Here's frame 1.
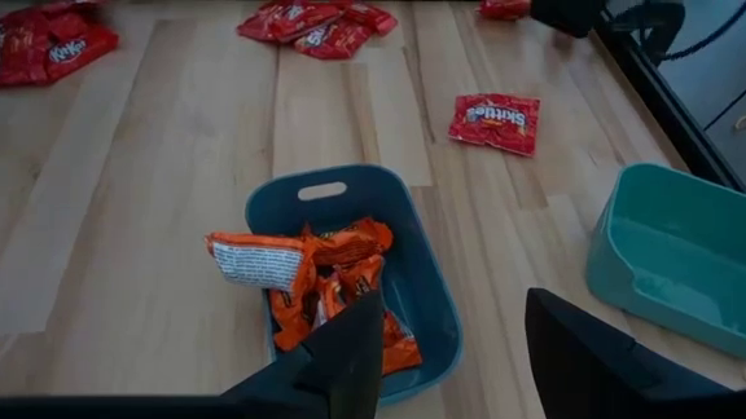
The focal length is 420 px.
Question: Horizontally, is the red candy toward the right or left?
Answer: right

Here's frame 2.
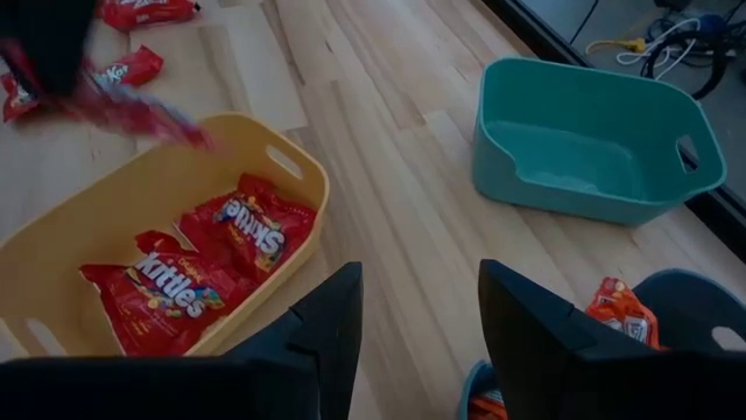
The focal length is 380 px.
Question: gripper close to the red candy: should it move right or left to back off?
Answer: right

